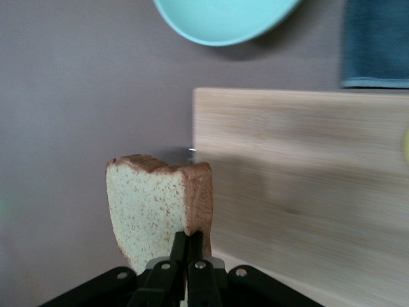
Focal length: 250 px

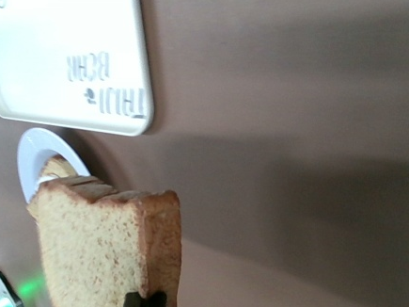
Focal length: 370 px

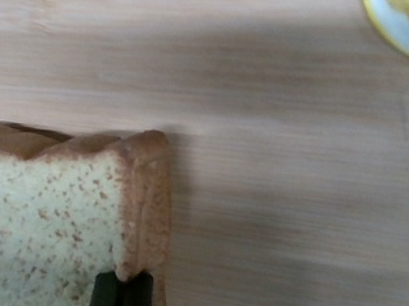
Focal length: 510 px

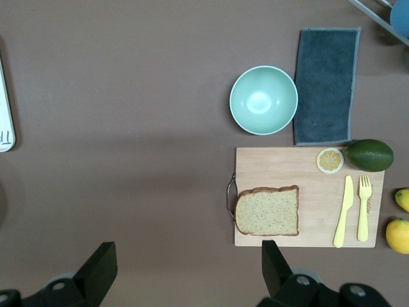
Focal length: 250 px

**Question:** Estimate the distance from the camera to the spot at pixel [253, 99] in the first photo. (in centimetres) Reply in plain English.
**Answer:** 22.0 centimetres or so.

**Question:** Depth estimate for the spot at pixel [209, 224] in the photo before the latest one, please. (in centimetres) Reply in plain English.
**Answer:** Maybe 18.3 centimetres.

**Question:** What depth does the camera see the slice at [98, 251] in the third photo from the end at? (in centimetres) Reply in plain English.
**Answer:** 16.9 centimetres from the camera.

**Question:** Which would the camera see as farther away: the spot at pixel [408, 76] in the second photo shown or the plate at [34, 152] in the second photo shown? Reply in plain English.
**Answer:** The plate at [34, 152] in the second photo shown lies farther out.

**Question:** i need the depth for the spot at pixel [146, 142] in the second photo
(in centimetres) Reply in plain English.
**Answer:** The depth is 38.3 centimetres.

